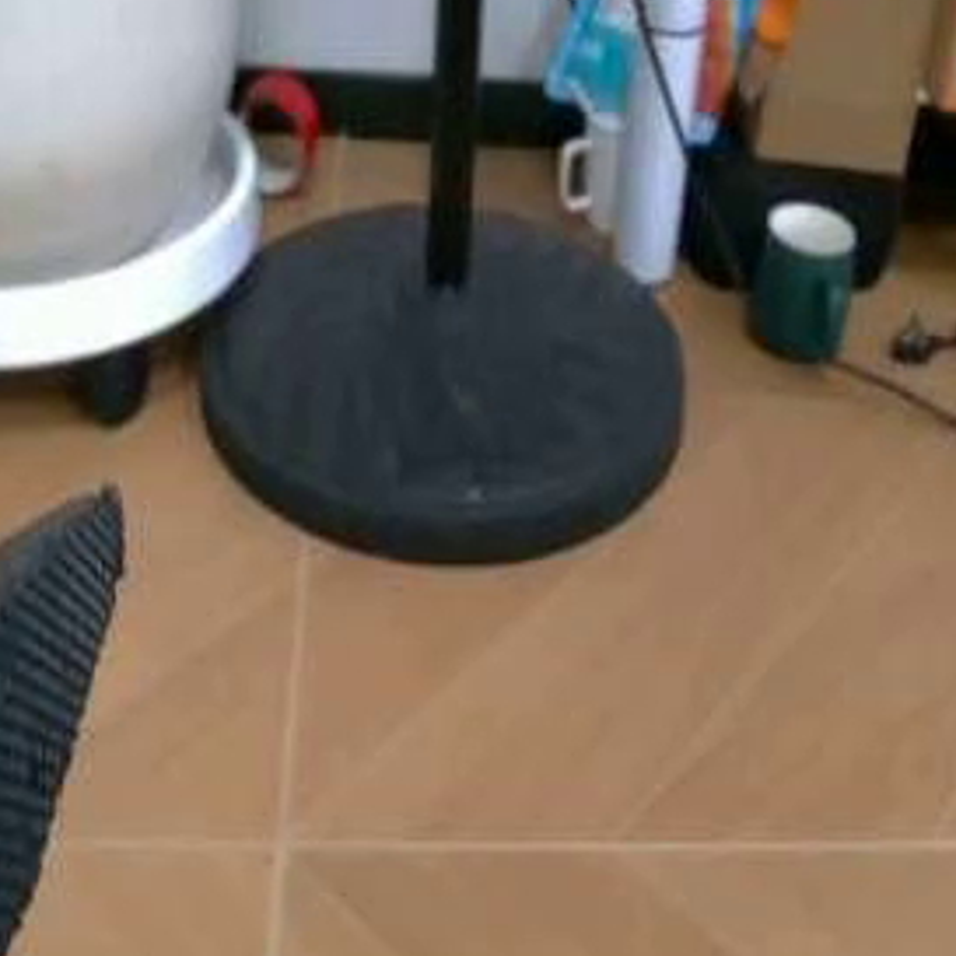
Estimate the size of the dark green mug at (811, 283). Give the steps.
True size ~ 8.1 cm
Edges: (759, 272), (848, 292)
Size in pixels = sqrt((848 - 759)**2 + (292 - 272)**2) = 91 px
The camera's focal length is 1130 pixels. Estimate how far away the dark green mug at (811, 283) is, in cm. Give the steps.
Distance = focal length * true size / size in pixels = 1130 * 8.1 / 91 = 100.6 cm
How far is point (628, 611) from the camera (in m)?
0.837
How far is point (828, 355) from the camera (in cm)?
105.9
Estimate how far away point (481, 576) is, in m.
0.850
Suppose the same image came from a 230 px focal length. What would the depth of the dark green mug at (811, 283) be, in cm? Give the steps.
Distance = focal length * true size / size in pixels = 230 * 8.1 / 91 = 20.5 cm
